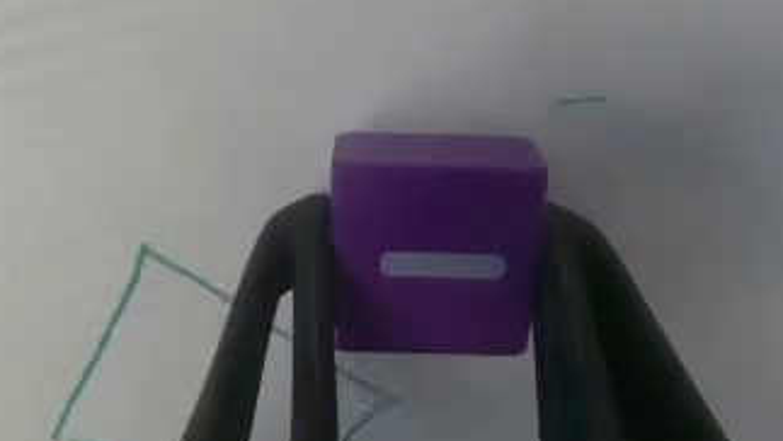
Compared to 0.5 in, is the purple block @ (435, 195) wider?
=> yes
